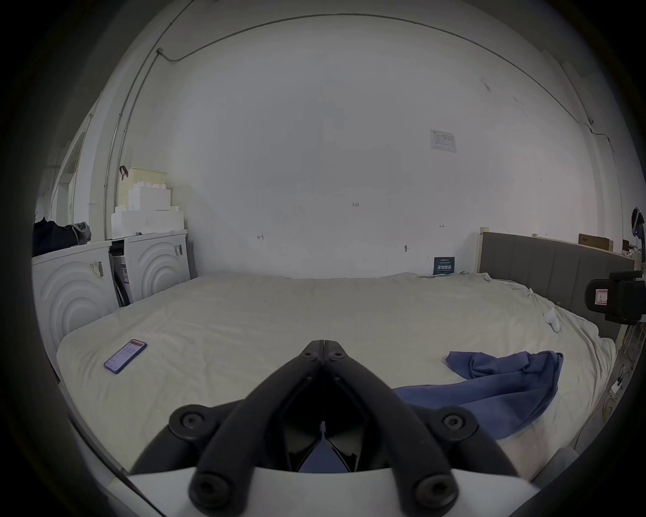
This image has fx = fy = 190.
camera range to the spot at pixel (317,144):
110.8 centimeters
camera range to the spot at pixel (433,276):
106.4 centimeters
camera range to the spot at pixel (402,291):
85.2 centimeters
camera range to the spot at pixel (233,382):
32.8 centimeters
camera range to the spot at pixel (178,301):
70.2 centimeters
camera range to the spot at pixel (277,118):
108.8 centimeters
